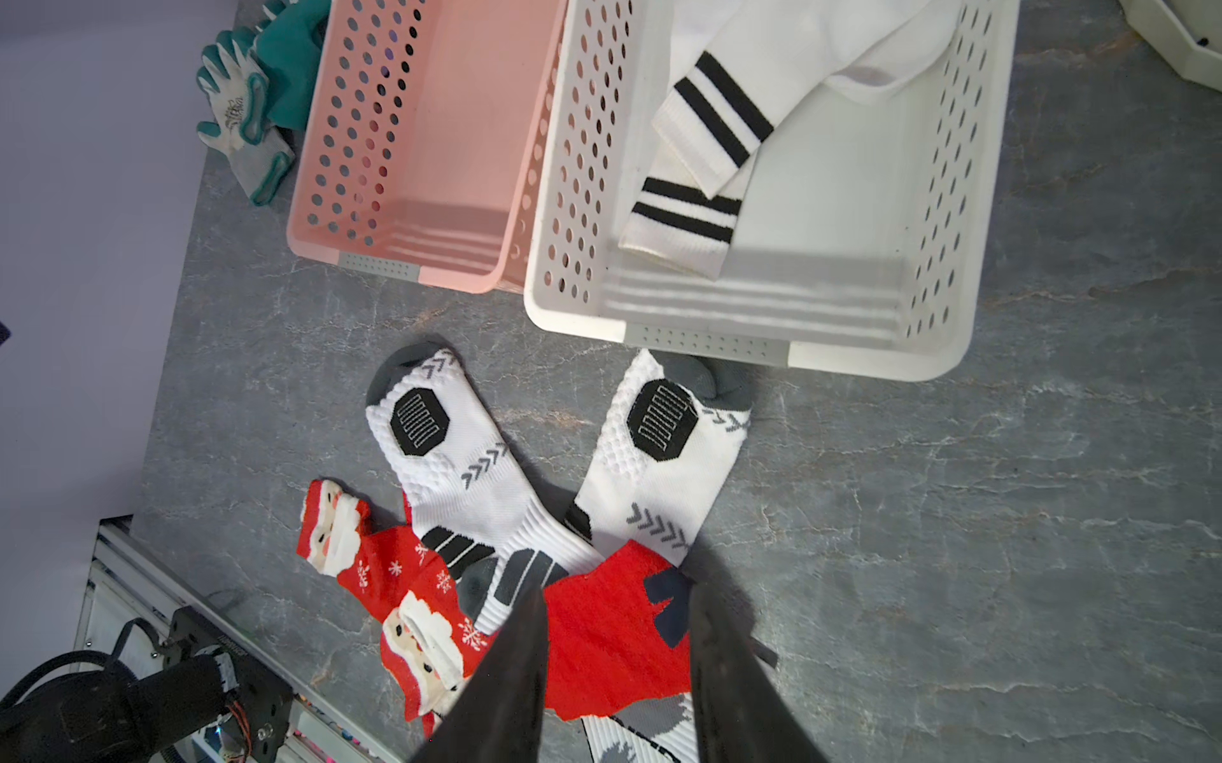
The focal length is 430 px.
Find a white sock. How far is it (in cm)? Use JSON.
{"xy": [668, 446], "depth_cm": 28.3}
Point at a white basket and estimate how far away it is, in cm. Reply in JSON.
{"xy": [846, 287], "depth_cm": 25.6}
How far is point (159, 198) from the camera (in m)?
0.540
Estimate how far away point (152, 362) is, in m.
0.559
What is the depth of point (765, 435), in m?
0.270
